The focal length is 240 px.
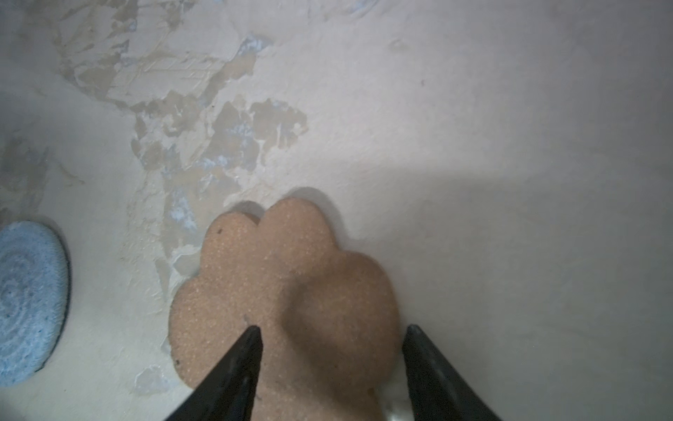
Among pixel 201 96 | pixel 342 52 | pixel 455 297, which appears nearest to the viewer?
pixel 455 297

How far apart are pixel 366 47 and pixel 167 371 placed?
0.192 metres

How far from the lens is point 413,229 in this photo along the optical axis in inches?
4.07

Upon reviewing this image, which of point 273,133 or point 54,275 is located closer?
point 273,133

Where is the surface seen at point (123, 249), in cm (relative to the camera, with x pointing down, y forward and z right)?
(2.5, 15.0, -13.2)

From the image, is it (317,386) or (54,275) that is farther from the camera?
(54,275)

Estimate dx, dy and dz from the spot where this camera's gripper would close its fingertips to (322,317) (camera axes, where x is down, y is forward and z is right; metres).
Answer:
(-0.006, 0.008, -0.003)

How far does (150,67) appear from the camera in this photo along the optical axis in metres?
0.164

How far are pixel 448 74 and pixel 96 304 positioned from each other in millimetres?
236

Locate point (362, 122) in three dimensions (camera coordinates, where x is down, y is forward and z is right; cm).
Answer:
(-3.9, 11.6, 1.5)

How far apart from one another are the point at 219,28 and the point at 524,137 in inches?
7.02

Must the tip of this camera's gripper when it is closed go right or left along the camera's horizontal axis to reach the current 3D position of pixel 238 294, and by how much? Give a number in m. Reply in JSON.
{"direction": "left", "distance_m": 0.045}

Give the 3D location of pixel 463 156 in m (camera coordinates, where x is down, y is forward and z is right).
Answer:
(-0.020, 0.101, 0.056)

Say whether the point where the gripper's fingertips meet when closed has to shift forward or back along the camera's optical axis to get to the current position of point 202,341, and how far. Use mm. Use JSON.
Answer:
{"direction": "forward", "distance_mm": 24}

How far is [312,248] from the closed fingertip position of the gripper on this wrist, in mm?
36

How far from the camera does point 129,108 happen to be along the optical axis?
0.165m

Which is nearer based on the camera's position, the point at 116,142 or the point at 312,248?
the point at 312,248

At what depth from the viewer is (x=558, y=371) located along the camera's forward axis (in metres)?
0.083

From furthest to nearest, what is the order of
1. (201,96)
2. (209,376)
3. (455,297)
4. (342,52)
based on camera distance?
(201,96)
(342,52)
(455,297)
(209,376)

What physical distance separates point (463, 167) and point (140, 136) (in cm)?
19.6

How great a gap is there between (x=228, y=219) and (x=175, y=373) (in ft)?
0.276

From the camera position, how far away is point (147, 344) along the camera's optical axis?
13.5cm

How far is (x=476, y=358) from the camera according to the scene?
0.090m

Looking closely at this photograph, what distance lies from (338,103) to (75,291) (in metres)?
0.205

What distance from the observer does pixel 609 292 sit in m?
0.083

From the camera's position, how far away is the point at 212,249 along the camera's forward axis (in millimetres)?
122

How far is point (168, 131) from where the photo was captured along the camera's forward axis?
0.152 metres
